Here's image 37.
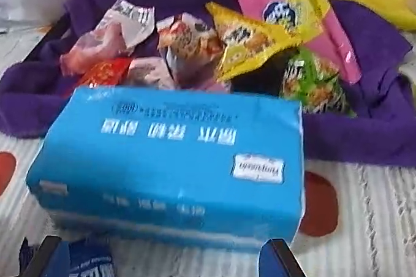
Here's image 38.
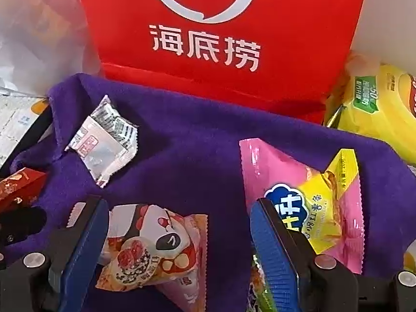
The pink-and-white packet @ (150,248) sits 5.9 inches from the camera.
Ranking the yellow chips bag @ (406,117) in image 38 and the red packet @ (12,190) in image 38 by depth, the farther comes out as the yellow chips bag.
